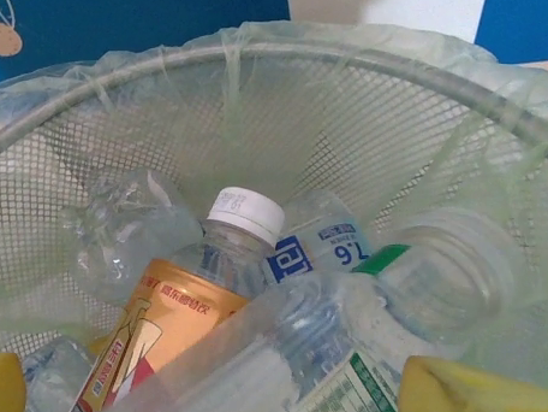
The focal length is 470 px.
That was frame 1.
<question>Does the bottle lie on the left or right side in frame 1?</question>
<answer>left</answer>
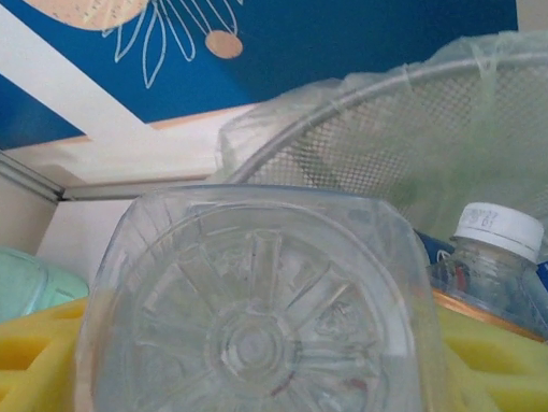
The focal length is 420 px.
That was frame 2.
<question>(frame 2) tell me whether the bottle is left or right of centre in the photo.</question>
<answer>right</answer>
